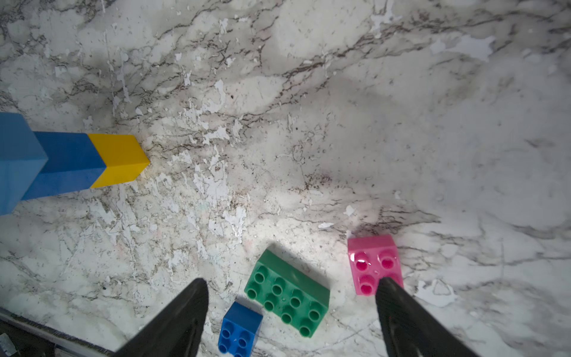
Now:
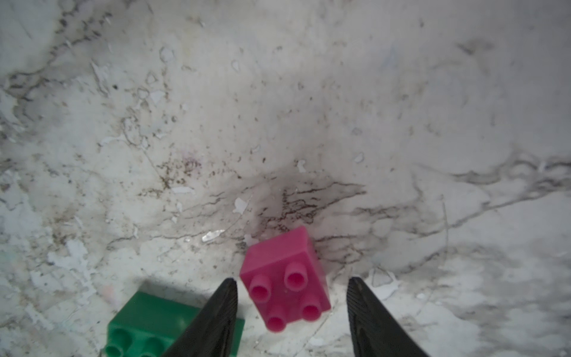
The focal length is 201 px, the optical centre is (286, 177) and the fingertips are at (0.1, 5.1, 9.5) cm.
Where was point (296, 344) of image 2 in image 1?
[363, 321]
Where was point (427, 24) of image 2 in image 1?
[503, 124]
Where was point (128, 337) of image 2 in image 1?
[266, 272]
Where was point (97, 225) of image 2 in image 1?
[258, 201]
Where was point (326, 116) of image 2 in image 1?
[421, 167]
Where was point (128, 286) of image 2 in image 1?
[262, 244]
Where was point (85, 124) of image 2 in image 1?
[273, 144]
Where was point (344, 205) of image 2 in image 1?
[422, 227]
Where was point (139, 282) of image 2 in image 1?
[269, 243]
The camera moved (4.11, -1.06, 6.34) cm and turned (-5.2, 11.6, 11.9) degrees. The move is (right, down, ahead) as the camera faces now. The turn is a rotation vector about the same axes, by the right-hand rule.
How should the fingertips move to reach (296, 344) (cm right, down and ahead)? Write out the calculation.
Same point in image 1: (363, 321)
Lens distortion: small
Without the rotation = (363, 321) rotated by (5.2, -11.6, -11.9) degrees = (339, 275)
Parallax in y = 275 - 344 = -69 px
Pixels from centre = 275 - 177 = 98 px
Depth = (focal length * move down - pixels from centre * move ahead) / parallax = (201 * (-1.06) - 98 * 6.34) / (-69) = (-213.06 - 621.32) / (-69) = -834.38 / (-69) = 12.1 cm
Right of the camera ≈ 0.6 cm
Down from the camera ≈ 9.4 cm
From the fingertips = (right, down, depth) - fingertips = (0.6, 9.4, 12.1) - (0.1, 5.1, 9.5) = (0.5, 4.3, 2.6) cm
If I closed now, would that point be between the fingertips? no
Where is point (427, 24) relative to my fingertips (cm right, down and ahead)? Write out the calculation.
Same point in image 1: (503, 124)
Lens distortion: small, but non-square pixels can throw off triangulation
Estimated depth ≈ 7.6 cm
Right of the camera ≈ 5.4 cm
Down from the camera ≈ -5.4 cm
From the fingertips = (right, down, depth) - fingertips = (5.4, -5.4, 7.6) - (0.1, 5.1, 9.5) = (5.3, -10.5, -1.9) cm
If I closed now, would that point be between the fingertips? no
